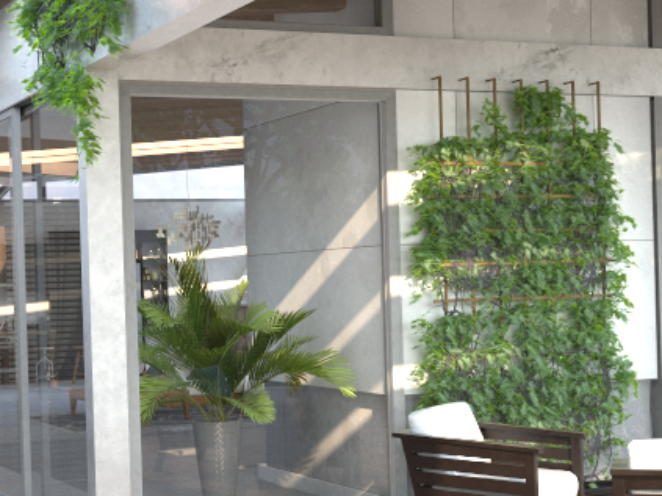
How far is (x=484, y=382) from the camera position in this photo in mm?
8761

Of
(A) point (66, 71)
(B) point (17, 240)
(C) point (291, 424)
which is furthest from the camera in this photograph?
(B) point (17, 240)

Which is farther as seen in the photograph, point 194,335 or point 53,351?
point 53,351

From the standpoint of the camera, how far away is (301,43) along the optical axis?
8424 millimetres

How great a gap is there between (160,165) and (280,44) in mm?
1057

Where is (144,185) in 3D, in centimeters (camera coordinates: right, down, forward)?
(-108, -36, 799)

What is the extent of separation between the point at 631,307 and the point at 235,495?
118 inches

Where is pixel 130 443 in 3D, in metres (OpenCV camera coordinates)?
(-1.15, 1.12, 7.85)

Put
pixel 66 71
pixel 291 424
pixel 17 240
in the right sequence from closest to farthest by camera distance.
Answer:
pixel 66 71 → pixel 291 424 → pixel 17 240

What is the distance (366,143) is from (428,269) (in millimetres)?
872

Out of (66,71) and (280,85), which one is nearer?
(66,71)

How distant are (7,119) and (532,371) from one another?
3893mm

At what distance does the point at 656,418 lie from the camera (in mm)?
9653

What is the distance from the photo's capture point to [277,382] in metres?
8.33

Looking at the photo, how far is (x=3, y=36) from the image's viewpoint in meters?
9.35

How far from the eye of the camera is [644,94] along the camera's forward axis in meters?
9.60

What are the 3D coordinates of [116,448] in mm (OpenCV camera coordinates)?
(-1218, 1139, 7788)

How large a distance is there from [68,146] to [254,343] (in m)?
1.66

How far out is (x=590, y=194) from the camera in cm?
923

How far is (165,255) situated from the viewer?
803cm

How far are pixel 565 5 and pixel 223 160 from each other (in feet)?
8.80

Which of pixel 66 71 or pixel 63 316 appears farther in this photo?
pixel 63 316

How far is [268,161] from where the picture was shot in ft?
27.4
